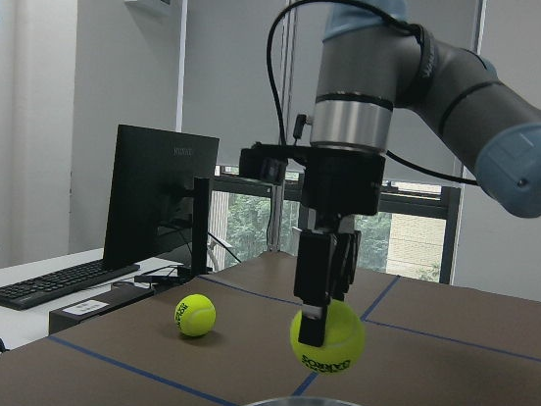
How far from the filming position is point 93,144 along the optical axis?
7.787ft

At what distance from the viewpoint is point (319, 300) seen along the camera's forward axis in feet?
1.216

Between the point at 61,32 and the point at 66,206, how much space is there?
0.852 meters

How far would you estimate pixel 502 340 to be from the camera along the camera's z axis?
0.841 metres

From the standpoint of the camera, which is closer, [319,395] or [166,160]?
[319,395]

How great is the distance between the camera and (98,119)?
7.812ft

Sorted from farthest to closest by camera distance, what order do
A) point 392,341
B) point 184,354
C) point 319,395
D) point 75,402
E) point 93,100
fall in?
point 93,100 → point 392,341 → point 184,354 → point 319,395 → point 75,402

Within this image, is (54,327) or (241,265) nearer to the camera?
(54,327)

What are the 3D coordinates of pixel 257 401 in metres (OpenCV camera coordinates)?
(-0.017, 0.253, 0.582)

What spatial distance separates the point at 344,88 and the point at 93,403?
46.7 centimetres

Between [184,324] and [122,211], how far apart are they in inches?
14.11

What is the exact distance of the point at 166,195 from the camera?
45.65 inches

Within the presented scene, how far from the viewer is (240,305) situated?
92.4 cm

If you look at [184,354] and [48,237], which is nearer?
[184,354]

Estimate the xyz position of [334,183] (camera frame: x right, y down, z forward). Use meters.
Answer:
(0.056, -0.017, 0.395)

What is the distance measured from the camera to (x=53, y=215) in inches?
91.96

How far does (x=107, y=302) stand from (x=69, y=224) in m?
1.477

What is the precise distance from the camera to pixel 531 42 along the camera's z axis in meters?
2.077

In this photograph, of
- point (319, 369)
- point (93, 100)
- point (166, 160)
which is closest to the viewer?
point (319, 369)

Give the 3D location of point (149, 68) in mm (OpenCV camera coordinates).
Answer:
(-712, -794, 2682)

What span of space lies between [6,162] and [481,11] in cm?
252.3

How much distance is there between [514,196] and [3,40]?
253.5 centimetres

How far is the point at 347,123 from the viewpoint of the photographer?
399mm
